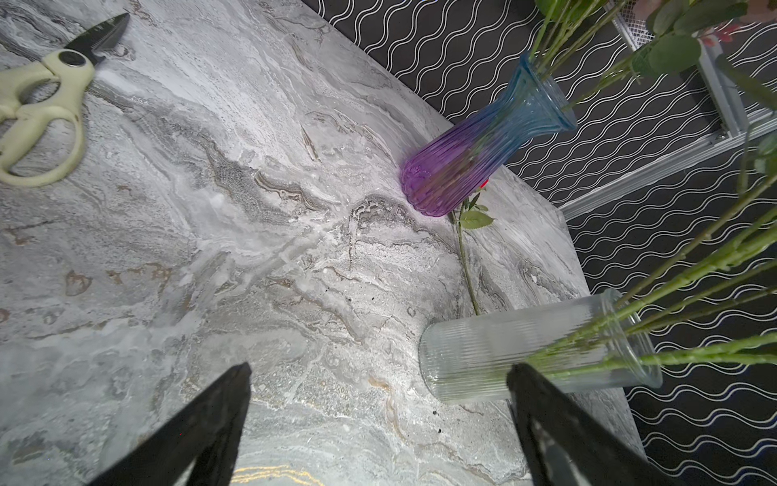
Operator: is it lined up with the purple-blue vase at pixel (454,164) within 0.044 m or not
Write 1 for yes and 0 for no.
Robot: 0
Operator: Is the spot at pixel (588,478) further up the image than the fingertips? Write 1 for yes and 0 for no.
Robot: 0
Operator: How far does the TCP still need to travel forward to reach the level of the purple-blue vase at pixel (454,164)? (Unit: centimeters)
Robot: 30.4 cm
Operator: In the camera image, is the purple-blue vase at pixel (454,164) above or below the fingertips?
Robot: above
